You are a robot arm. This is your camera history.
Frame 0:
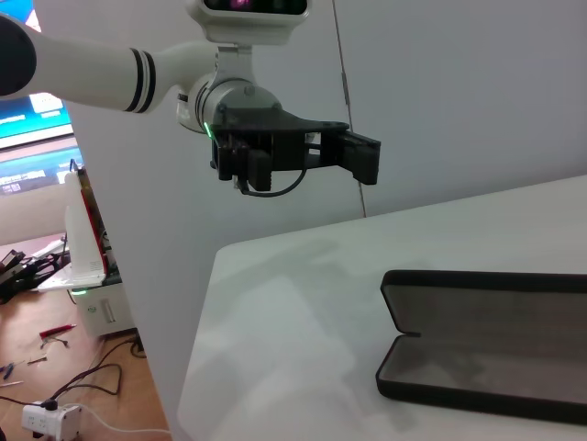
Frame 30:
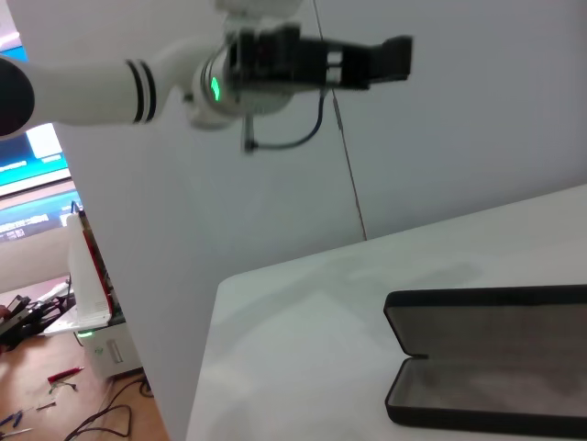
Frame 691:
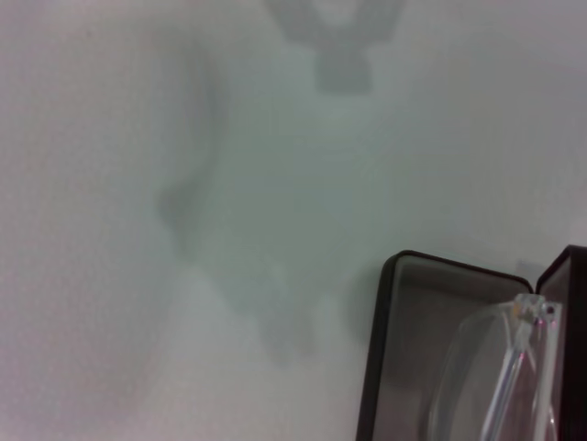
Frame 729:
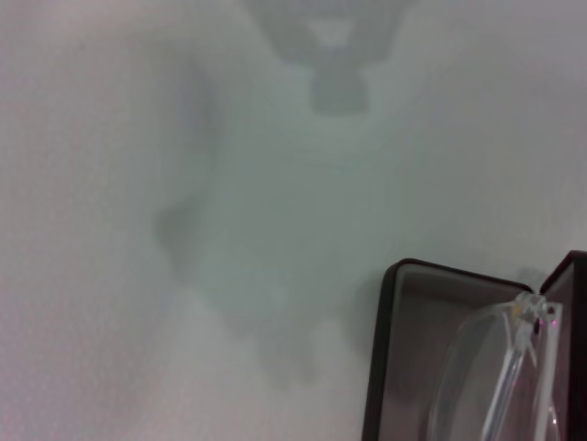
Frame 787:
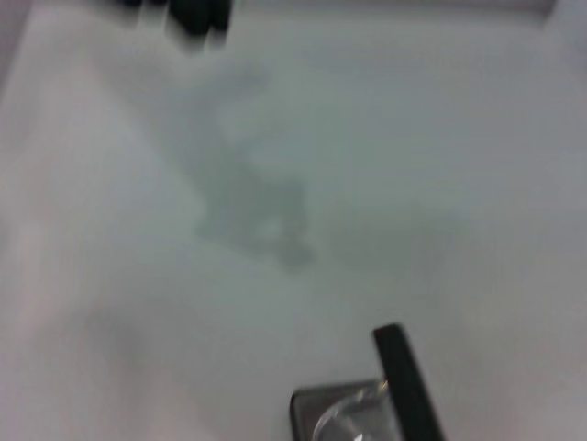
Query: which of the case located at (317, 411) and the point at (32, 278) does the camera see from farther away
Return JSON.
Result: {"answer": "point at (32, 278)"}
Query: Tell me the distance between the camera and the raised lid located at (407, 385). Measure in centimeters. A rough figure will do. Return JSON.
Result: {"answer_cm": 26}
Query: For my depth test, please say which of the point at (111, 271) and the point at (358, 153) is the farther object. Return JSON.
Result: {"answer": "point at (358, 153)"}
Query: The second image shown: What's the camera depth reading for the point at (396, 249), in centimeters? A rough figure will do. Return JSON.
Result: {"answer_cm": 74}
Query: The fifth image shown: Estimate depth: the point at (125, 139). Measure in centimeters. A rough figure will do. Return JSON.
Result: {"answer_cm": 49}
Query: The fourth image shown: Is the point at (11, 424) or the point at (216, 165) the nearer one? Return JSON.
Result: {"answer": "point at (11, 424)"}
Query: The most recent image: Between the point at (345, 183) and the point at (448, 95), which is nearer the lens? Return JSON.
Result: {"answer": "point at (345, 183)"}
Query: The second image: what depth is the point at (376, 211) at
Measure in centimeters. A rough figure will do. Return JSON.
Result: {"answer_cm": 80}
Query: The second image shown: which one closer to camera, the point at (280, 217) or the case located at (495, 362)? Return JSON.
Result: {"answer": "case located at (495, 362)"}
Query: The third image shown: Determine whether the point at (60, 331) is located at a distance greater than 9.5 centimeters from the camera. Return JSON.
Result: {"answer": true}
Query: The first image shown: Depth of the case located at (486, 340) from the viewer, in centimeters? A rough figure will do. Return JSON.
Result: {"answer_cm": 46}
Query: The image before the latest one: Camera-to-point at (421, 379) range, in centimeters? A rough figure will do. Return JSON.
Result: {"answer_cm": 24}
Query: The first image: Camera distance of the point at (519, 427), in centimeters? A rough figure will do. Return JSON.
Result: {"answer_cm": 37}
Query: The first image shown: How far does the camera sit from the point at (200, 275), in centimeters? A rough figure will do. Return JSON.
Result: {"answer_cm": 84}
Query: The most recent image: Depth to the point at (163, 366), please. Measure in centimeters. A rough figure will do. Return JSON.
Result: {"answer_cm": 35}
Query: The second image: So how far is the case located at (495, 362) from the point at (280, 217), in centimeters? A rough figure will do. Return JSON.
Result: {"answer_cm": 41}
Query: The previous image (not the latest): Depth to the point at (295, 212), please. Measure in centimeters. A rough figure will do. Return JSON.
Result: {"answer_cm": 25}
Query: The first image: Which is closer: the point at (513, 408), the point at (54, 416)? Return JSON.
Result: {"answer": "point at (513, 408)"}
